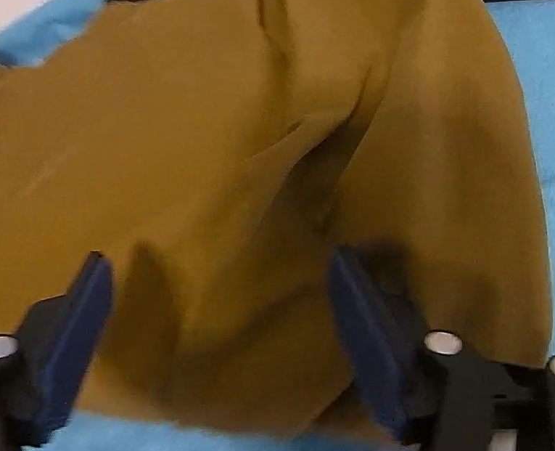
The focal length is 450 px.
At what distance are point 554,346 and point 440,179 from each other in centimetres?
6.9

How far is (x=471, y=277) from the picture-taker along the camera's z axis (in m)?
0.11

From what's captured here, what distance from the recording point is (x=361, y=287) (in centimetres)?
9.6

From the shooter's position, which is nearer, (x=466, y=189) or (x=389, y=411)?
(x=389, y=411)

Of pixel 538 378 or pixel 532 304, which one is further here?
pixel 532 304

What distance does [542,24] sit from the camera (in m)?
0.18

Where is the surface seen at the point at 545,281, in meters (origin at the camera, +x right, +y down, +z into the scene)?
(0.073, 0.018, 0.105)

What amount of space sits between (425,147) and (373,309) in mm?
56

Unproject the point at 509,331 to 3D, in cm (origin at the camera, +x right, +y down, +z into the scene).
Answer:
(6.1, 2.9, 10.4)

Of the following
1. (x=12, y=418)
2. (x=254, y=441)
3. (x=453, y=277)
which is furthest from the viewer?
(x=254, y=441)

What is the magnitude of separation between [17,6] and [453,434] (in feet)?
1.95

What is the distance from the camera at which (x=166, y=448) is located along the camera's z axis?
0.510ft

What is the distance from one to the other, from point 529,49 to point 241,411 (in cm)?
20.0

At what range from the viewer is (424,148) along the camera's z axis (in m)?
0.12

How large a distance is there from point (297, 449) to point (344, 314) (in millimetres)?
70

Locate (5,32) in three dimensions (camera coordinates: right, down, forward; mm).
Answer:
(-349, -240, 459)

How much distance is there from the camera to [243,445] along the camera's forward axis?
14.7 centimetres

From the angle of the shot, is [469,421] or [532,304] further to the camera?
[532,304]

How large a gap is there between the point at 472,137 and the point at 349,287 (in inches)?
2.44

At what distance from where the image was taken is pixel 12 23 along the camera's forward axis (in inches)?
17.92

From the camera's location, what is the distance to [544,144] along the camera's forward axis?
6.17 inches

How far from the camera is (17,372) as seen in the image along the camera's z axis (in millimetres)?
67

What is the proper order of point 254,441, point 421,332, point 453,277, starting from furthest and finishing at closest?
point 254,441 > point 453,277 > point 421,332
